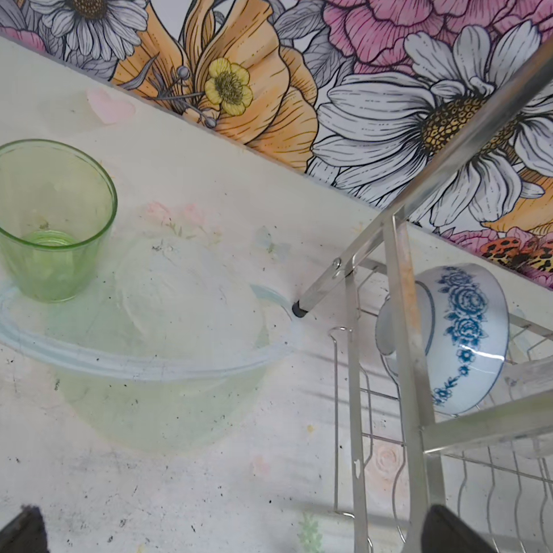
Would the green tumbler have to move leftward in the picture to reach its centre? No.
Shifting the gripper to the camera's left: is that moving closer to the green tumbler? Yes.
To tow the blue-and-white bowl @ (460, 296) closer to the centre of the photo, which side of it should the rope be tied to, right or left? Left.
